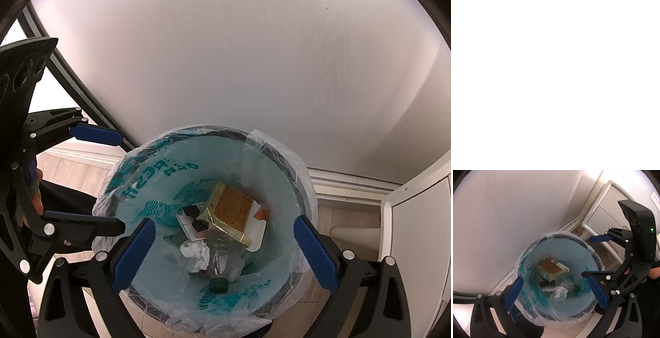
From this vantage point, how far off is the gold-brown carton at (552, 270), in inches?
12 inches.
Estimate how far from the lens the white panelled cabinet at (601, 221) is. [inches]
11 inches.
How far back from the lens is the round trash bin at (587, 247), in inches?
10 inches.
